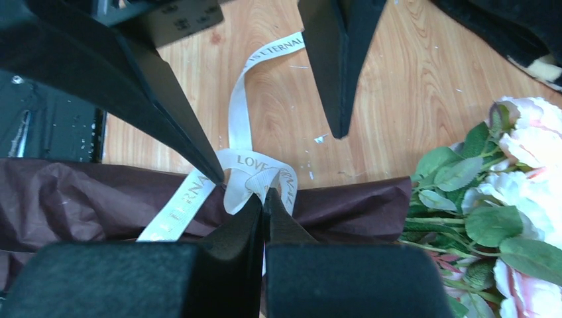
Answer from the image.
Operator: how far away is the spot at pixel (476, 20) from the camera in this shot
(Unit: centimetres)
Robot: 36.7 cm
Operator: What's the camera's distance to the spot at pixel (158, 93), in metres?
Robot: 0.110 m
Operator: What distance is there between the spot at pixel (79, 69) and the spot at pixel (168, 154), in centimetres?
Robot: 21.8 cm
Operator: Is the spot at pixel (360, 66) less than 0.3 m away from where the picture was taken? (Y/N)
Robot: Y
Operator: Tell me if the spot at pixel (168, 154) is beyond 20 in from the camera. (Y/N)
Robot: N
